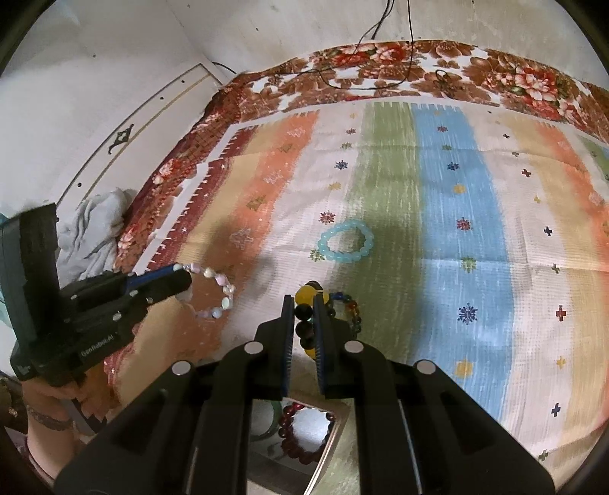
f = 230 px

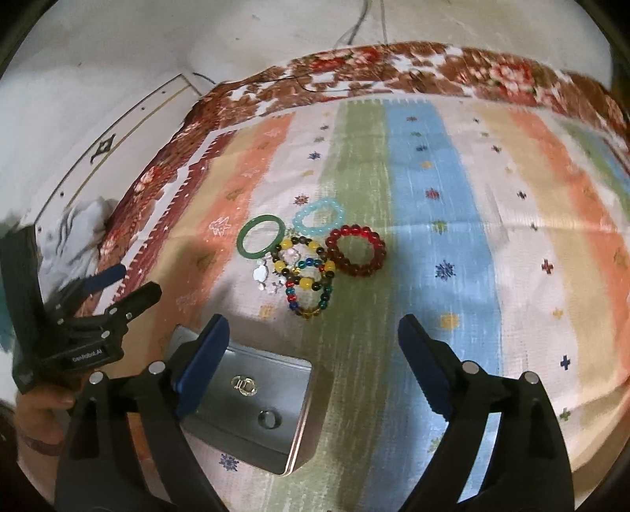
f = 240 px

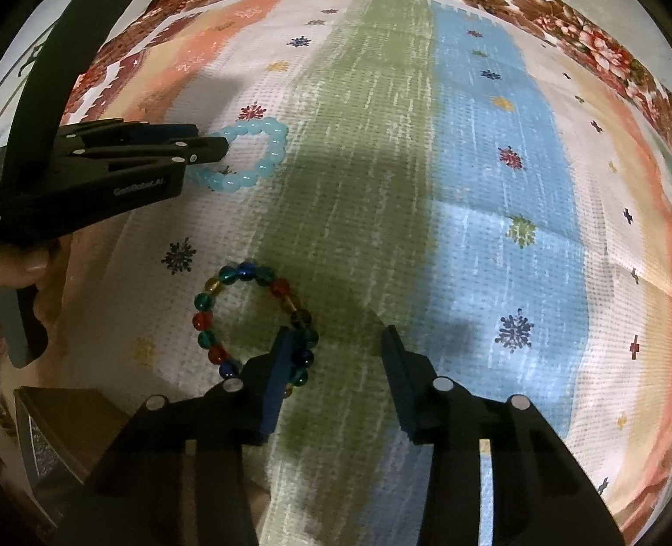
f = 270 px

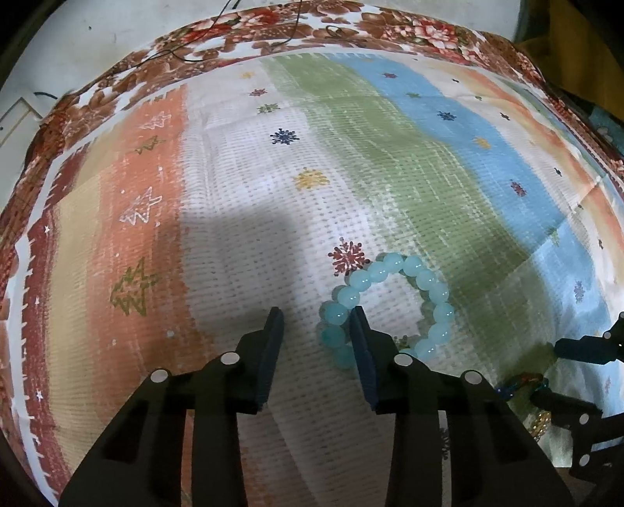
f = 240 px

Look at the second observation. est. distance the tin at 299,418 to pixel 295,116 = 617 mm
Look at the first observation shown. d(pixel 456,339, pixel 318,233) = 220 mm
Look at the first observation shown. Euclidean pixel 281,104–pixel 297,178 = 400 mm
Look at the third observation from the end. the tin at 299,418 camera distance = 131 mm
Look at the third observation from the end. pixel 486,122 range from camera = 355 mm
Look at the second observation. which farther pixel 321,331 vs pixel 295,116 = pixel 295,116
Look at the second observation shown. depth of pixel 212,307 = 284 mm
